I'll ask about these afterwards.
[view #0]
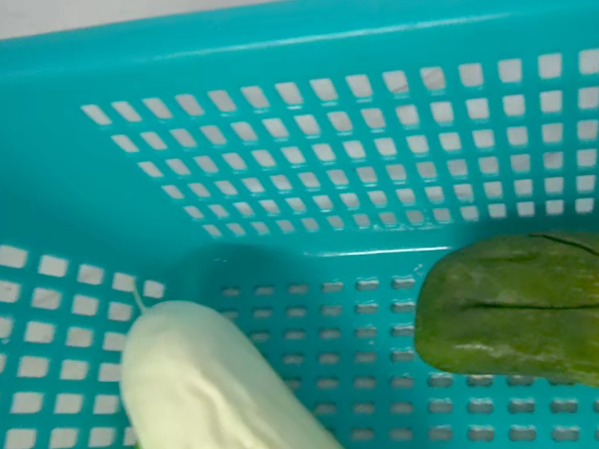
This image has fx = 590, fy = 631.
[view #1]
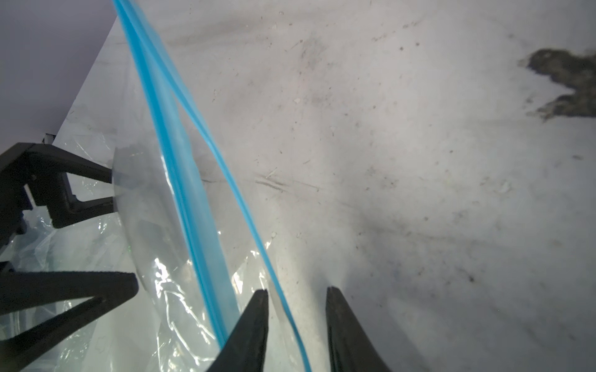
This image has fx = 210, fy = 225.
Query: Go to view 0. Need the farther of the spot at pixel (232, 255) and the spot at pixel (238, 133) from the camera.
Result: spot at pixel (232, 255)
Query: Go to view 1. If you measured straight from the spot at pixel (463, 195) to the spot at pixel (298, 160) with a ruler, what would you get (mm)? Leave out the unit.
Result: 83
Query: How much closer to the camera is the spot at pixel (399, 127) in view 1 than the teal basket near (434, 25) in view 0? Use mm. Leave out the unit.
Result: 37
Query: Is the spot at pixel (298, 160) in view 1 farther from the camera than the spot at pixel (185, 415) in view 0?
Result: No.
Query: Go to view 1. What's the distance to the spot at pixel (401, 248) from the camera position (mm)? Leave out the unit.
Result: 96
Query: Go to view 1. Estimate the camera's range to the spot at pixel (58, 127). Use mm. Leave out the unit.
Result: 435
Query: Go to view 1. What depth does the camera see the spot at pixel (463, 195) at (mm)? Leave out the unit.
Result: 89
